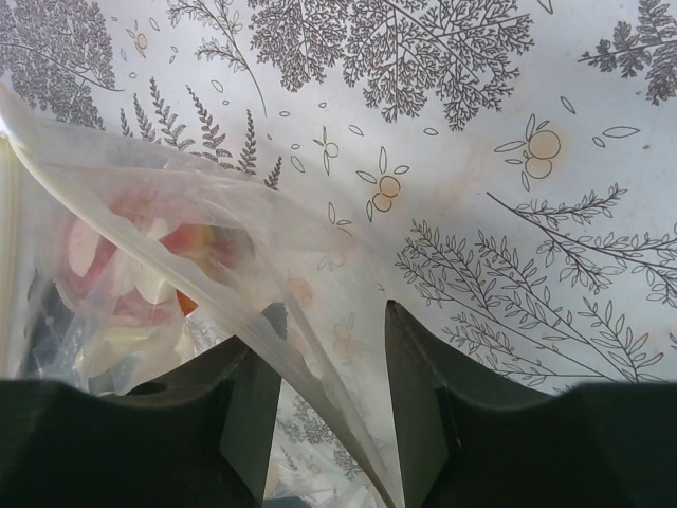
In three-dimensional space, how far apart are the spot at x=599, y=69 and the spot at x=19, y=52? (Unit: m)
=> 0.356
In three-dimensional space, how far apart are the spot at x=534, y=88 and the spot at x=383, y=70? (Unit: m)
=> 0.056
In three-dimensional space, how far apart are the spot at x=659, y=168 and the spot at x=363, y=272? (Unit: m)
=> 0.118
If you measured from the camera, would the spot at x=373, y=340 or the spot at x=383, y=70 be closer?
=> spot at x=383, y=70
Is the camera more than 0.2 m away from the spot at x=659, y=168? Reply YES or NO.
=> NO
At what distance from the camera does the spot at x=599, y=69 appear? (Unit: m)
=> 0.128
